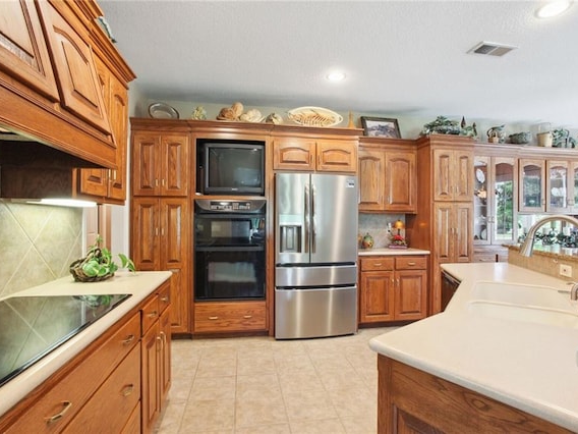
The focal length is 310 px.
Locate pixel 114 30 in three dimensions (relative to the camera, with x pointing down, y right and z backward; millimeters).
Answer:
(-1337, -1248, -2234)

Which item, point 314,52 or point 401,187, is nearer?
point 314,52

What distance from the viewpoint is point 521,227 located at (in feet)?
13.7

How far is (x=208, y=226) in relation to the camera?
3.13m

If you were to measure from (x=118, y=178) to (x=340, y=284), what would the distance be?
225cm

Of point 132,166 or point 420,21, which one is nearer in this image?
point 420,21

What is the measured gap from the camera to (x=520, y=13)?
1.95 metres

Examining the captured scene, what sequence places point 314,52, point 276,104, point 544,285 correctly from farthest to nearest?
point 276,104 > point 314,52 > point 544,285

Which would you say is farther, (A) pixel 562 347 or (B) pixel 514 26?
(B) pixel 514 26

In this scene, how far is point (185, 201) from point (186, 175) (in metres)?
0.26

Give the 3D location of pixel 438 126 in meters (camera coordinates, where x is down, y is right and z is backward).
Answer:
(-1.08, 1.79, -3.63)

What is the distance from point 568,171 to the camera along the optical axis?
4.07 metres

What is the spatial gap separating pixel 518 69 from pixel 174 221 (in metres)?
3.50

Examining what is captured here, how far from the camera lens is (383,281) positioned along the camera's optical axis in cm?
346

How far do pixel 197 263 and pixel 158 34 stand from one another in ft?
6.55

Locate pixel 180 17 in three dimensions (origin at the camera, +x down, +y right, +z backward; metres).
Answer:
(-1.33, -0.72, -2.08)

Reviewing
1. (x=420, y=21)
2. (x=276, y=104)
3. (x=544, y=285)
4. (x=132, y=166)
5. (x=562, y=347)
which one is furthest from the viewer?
(x=276, y=104)

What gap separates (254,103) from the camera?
3600mm

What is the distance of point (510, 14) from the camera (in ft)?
6.42

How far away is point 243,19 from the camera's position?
208 cm

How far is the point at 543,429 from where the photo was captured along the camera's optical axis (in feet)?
1.98

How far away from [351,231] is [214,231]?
143 centimetres

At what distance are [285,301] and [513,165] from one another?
134 inches
